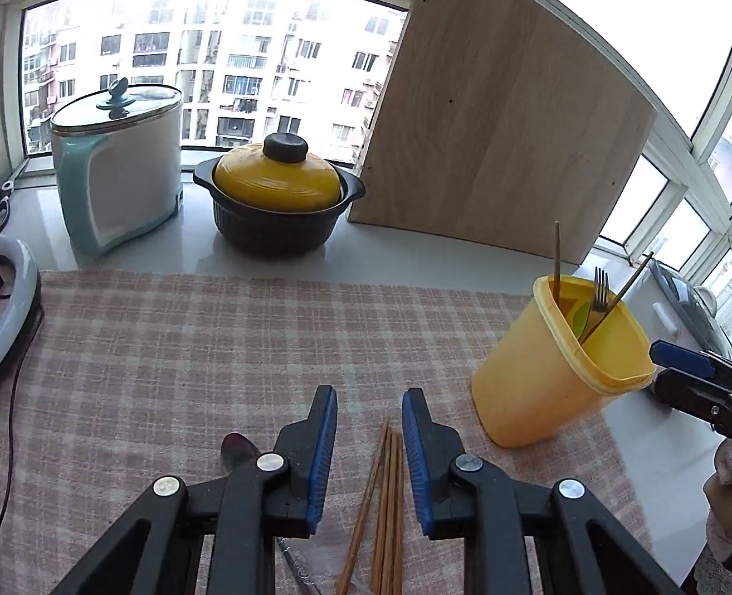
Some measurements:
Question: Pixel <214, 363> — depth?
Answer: 27.1 cm

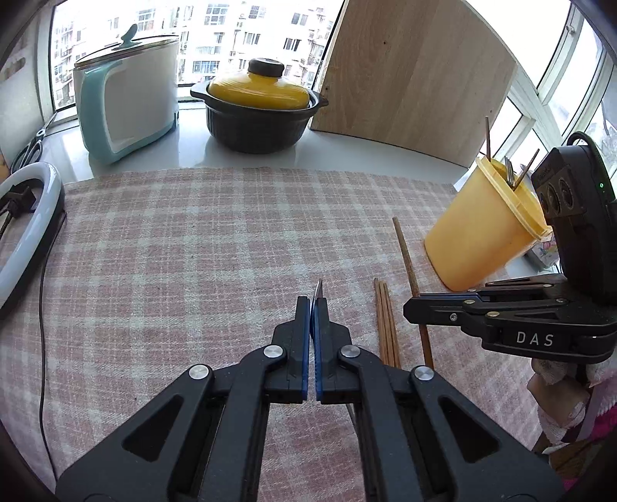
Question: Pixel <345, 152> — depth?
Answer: 38.3 cm

